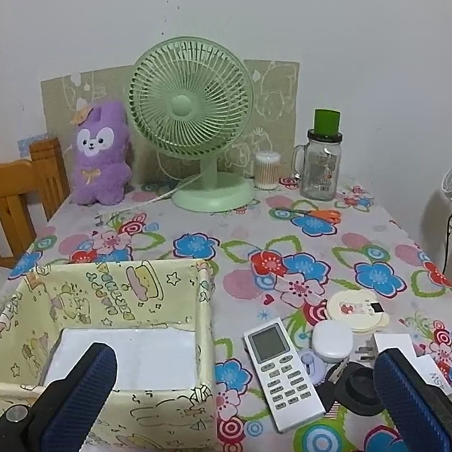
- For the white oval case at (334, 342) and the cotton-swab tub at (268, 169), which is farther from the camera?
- The cotton-swab tub.
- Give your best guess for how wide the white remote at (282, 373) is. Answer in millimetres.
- About 45 millimetres.
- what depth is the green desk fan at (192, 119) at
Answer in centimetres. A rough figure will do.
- About 47 centimetres.
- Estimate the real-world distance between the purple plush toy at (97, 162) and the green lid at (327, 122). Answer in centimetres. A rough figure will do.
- About 46 centimetres.
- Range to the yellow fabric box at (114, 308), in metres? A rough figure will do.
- About 0.33 metres.
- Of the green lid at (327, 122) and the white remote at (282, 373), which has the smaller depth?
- The white remote.
